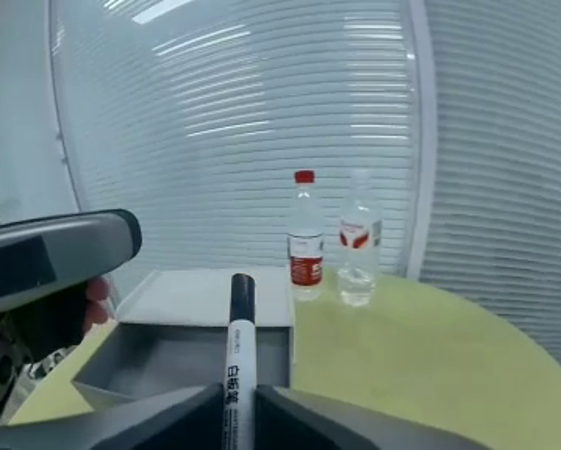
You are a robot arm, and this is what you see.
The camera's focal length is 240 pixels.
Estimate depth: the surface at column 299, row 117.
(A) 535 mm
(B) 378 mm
A
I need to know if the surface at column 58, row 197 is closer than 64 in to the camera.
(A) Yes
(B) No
A
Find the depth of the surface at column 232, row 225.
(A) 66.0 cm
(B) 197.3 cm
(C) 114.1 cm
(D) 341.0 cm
A
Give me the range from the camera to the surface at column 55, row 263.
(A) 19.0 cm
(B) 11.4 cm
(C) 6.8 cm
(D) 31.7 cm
C
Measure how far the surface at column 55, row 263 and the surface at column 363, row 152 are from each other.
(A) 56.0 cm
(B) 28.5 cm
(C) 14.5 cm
A
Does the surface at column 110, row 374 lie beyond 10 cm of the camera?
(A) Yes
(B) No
A
